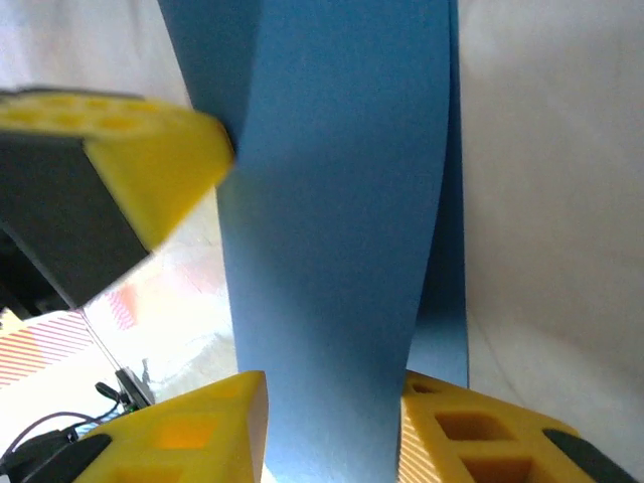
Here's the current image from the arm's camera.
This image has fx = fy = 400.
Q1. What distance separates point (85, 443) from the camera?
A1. around 6.3 cm

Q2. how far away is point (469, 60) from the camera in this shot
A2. around 6.5 cm

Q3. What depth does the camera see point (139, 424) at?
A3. around 6.8 cm

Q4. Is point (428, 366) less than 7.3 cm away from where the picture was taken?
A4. no

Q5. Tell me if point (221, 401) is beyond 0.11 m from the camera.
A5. no

